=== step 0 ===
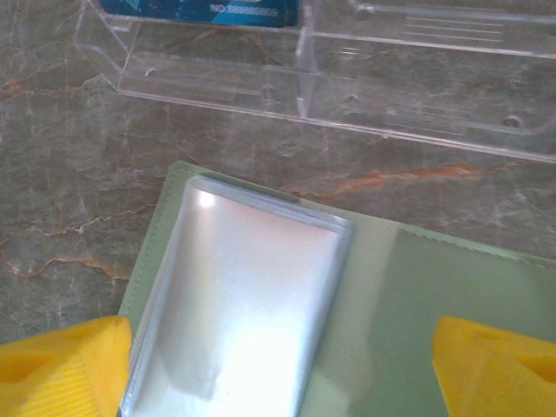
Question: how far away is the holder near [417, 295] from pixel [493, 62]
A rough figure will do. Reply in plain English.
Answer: About 10 centimetres apart.

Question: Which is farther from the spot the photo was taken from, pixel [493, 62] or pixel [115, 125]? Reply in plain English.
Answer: The farther one is pixel [115, 125].

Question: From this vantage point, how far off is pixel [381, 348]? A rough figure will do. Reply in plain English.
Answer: Roughly 13 centimetres from the viewpoint.

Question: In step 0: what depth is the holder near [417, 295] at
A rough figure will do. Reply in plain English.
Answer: That's 13 centimetres.

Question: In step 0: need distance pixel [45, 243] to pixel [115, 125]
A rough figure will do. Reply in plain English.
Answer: Roughly 7 centimetres in a straight line.

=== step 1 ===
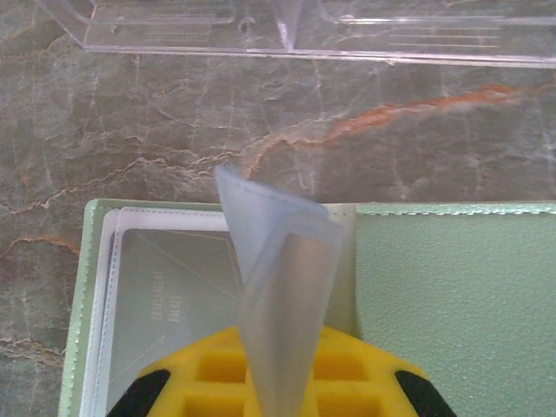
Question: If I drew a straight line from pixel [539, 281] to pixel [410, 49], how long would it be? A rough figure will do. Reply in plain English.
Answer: Somewhere around 8 centimetres.

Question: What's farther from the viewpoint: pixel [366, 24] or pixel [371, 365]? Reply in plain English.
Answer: Pixel [366, 24], it's more distant.

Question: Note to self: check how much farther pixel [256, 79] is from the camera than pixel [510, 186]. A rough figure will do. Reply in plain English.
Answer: Approximately 3 centimetres.

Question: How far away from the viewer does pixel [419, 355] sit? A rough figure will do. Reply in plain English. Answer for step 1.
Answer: It's roughly 9 centimetres from the lens.

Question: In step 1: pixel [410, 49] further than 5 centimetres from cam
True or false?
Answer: true

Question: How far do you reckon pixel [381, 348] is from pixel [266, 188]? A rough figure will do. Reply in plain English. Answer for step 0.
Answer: That's roughly 8 centimetres.

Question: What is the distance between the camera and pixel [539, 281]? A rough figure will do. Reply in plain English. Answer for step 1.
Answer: Looks like 9 centimetres.

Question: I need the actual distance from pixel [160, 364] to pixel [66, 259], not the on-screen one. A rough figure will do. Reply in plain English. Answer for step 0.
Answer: Roughly 7 centimetres in a straight line.

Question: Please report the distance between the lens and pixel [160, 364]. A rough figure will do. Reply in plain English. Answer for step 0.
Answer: About 14 centimetres from the camera.

